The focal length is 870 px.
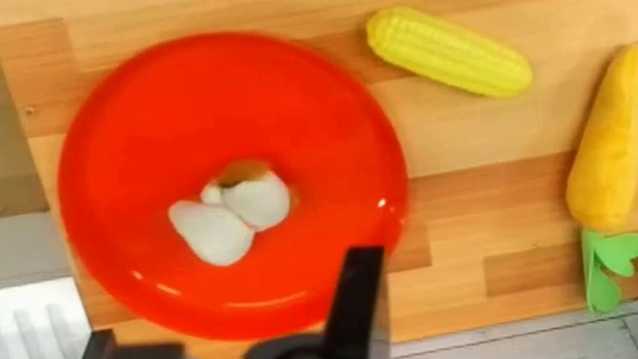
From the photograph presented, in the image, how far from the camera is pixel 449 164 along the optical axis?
497 millimetres

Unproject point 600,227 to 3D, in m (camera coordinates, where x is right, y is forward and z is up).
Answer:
(0.163, 0.487, -0.028)

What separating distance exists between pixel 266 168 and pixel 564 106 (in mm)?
169

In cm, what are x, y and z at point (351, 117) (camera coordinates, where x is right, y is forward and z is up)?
(1.8, 48.1, 3.4)

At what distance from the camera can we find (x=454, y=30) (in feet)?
1.44

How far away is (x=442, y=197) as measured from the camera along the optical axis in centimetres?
50.5

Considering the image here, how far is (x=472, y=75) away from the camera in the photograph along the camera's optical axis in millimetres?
446

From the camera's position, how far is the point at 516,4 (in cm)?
46.0

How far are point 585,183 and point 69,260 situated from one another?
0.29 meters

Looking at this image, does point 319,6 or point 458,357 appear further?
point 458,357

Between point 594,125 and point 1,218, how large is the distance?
1.268 feet

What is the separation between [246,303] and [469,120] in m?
0.17

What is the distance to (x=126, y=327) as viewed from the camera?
529 mm

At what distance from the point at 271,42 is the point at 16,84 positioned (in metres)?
0.13

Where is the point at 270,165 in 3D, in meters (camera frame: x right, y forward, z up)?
(-0.025, 0.495, 0.008)

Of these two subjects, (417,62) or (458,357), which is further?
(458,357)

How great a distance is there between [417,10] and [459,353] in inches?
8.01

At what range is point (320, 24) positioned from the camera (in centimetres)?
46.8

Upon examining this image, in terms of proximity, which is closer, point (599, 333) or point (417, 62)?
point (417, 62)

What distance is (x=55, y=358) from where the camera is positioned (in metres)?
0.54

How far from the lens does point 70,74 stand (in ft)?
1.58
